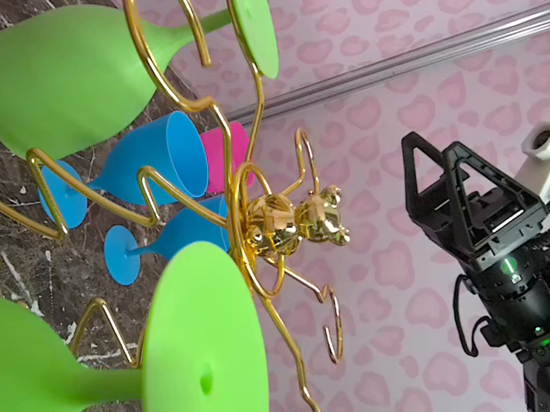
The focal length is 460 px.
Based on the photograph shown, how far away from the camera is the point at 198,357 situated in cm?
12.8

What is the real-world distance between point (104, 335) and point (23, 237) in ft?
0.49

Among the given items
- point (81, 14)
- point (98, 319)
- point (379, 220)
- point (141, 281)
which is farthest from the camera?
point (379, 220)

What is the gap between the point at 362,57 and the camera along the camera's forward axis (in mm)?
980

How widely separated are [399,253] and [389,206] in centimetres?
9.1

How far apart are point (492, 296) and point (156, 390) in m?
0.42

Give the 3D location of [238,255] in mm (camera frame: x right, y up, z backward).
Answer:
(-18, -22, -213)

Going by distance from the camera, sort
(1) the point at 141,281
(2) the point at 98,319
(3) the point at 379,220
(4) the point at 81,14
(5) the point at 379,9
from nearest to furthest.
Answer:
(4) the point at 81,14 < (2) the point at 98,319 < (1) the point at 141,281 < (5) the point at 379,9 < (3) the point at 379,220

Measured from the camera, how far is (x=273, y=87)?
3.360 ft

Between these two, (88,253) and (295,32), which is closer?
(88,253)

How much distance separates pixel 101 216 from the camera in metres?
0.57

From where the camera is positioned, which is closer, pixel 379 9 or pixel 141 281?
pixel 141 281

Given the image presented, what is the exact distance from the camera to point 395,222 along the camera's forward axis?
0.93 m

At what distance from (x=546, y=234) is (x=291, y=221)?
0.972ft

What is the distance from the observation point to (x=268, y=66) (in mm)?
268

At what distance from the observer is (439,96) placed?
97.0cm

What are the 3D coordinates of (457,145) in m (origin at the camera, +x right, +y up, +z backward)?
(0.142, 0.044, -0.386)

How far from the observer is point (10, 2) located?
1.652 feet

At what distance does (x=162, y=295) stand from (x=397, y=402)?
2.691ft

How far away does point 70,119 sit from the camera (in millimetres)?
269

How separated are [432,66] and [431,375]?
1.864 ft

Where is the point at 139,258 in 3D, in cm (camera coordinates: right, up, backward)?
(-18.8, -6.8, -62.0)

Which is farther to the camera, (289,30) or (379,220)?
(379,220)
